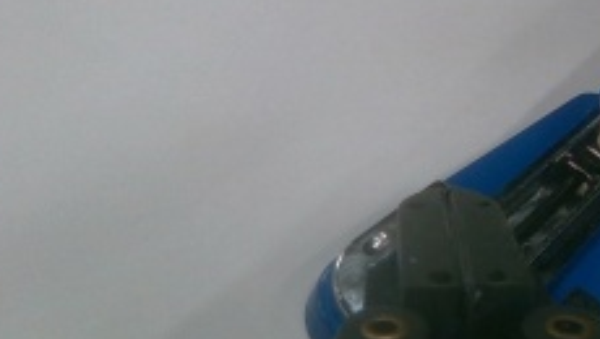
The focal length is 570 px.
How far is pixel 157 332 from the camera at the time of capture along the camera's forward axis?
0.132 metres

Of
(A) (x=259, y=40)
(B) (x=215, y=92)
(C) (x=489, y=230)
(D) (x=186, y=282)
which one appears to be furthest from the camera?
(A) (x=259, y=40)

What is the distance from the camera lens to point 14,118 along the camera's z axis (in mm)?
179

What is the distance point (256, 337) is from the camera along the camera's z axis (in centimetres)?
13.1

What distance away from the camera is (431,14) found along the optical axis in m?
0.237

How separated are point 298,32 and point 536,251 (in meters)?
0.141

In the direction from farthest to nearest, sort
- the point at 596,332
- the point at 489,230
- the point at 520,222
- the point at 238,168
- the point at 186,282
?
the point at 238,168, the point at 186,282, the point at 520,222, the point at 489,230, the point at 596,332

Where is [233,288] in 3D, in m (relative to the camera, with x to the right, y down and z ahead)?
(-0.016, 0.029, 0.141)

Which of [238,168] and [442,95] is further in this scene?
[442,95]

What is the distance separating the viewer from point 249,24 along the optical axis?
0.727ft

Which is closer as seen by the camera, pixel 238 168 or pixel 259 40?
pixel 238 168

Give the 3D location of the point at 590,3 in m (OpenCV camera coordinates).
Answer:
(0.138, -0.080, 0.256)

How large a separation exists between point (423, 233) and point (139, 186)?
3.75 inches

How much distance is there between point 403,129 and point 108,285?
99 millimetres

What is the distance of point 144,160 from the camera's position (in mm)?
170

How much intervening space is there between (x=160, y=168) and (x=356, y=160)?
56 mm

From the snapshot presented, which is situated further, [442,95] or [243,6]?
[243,6]

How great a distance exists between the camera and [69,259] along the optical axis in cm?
14.5

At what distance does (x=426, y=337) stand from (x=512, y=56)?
180mm

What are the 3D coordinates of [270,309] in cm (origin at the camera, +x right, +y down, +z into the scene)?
(-0.7, 3.4, 13.7)

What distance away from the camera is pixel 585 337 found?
64mm

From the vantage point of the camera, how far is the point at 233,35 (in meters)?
0.216

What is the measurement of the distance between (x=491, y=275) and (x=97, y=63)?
0.528 ft
